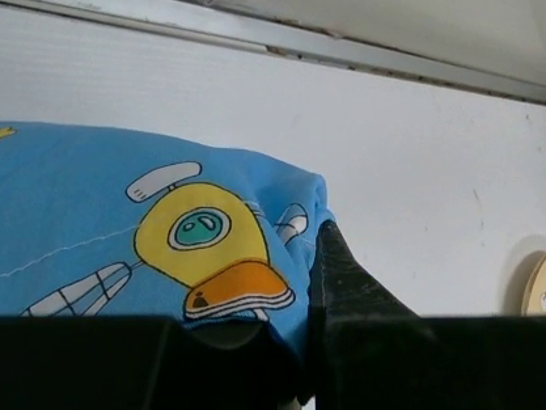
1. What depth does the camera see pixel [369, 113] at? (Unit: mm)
Roughly 456mm.
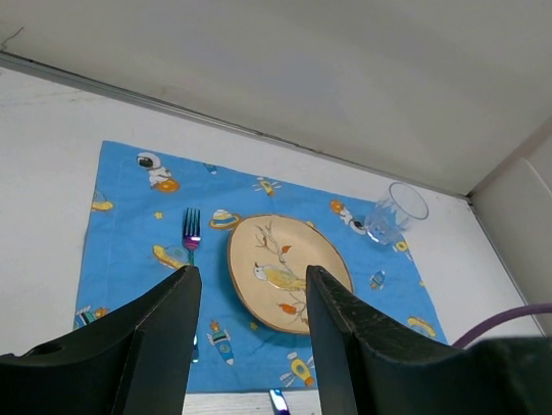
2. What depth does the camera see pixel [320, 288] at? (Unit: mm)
Roughly 114mm.
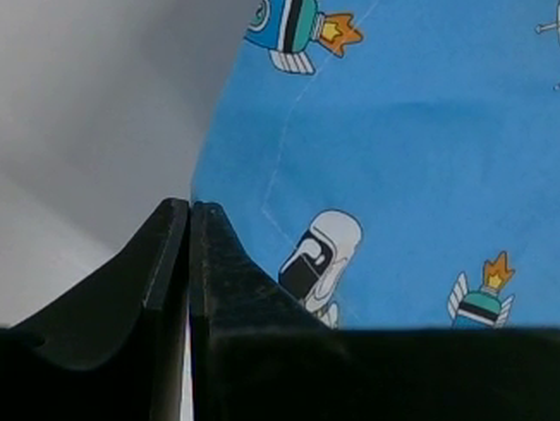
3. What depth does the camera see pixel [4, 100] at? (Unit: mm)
Roughly 217mm.
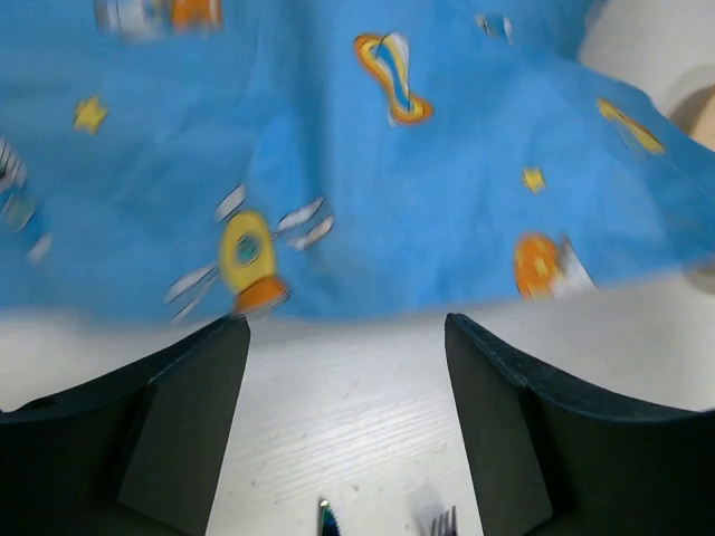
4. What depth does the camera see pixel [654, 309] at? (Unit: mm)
Roughly 384mm.
